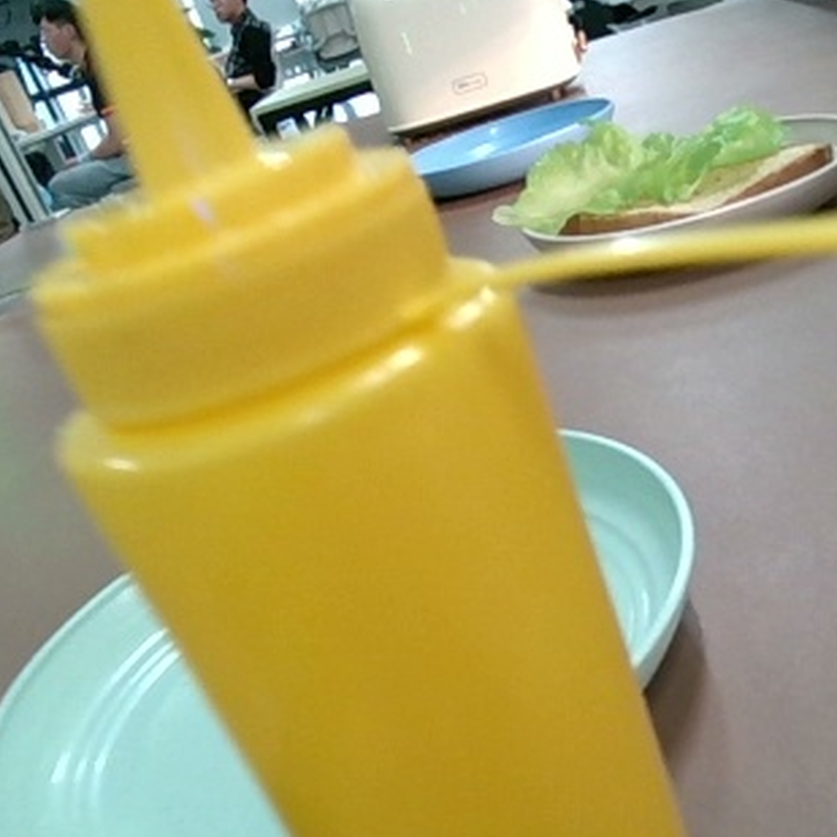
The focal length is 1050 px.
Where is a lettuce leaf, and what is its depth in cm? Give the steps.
Position in the image: (616, 172)
Edges: (526, 188), (782, 129)
Apparent size = √((782 - 526)² + (188 - 129)²) = 263 px
Actual size ≈ 14.6 cm
Distance = focal length × actual size / apparent size = 1050 × 14.6 / 263 = 58.3 cm
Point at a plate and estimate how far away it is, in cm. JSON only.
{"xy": [115, 797], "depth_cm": 26.6}
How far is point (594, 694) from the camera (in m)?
0.107
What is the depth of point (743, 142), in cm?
57.0
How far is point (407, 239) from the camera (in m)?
0.084
